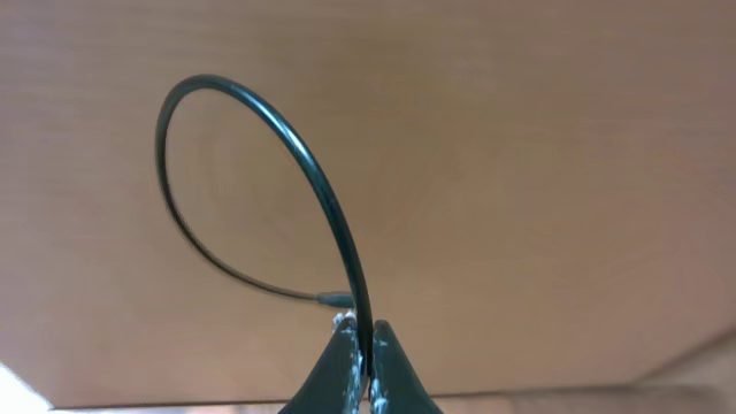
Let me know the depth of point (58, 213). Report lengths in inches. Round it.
8

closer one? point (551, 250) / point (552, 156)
point (552, 156)

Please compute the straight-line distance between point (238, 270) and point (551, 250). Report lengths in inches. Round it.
8

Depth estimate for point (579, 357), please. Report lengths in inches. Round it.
14

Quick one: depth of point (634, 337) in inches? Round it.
13

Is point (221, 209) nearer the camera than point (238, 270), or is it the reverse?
point (221, 209)

